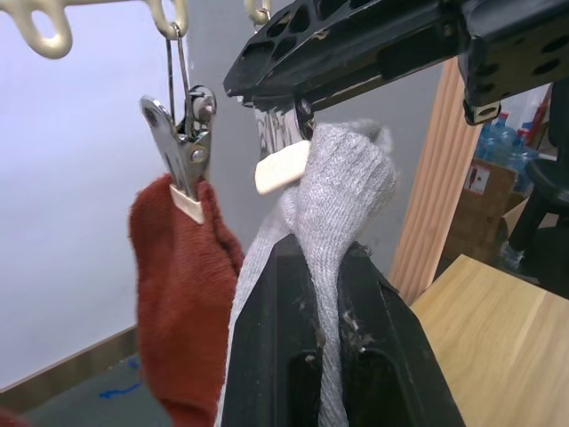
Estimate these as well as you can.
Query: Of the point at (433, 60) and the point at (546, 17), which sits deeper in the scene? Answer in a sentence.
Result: The point at (433, 60) lies farther out.
